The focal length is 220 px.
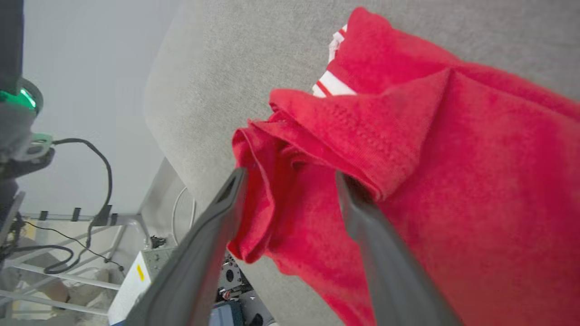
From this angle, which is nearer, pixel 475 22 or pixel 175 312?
pixel 175 312

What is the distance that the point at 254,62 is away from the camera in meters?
0.225

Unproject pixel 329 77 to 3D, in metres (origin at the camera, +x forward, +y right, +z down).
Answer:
(0.153, 0.028, -0.057)

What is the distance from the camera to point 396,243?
0.068 metres

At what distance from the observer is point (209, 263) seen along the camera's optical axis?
6.6cm

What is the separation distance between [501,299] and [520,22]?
5.47 inches

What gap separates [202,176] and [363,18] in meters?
0.219

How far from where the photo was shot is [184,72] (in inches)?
12.54

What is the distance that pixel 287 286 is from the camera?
174 mm

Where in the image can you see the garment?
(453, 158)

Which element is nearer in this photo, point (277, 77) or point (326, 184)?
point (326, 184)

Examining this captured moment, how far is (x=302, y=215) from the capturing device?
0.144 meters

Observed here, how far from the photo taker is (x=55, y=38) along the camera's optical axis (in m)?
0.523

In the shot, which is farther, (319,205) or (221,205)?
(319,205)

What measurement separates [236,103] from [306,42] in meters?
0.092

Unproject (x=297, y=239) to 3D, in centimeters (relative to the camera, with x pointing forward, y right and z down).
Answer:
(14.2, 0.6, 5.2)

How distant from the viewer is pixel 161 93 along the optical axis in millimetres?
356

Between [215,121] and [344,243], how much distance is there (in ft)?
0.634
